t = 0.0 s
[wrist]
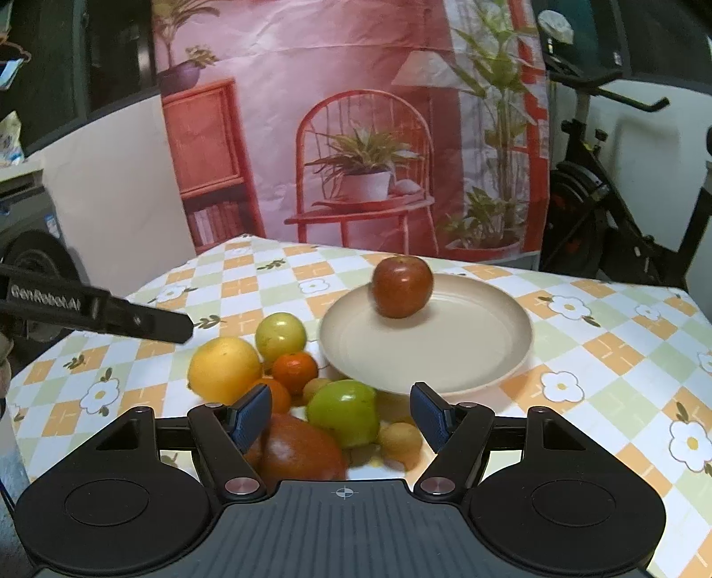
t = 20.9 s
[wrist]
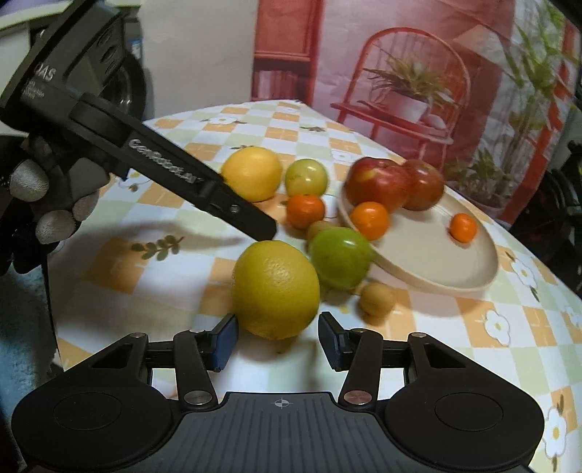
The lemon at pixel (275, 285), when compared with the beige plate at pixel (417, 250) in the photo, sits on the left.
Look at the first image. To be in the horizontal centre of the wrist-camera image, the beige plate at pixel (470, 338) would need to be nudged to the left.
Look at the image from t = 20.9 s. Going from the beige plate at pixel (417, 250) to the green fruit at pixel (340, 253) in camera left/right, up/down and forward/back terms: 4 inches left, 0 inches down and 2 inches back.
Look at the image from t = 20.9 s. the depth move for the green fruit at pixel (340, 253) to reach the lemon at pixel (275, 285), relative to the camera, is closer
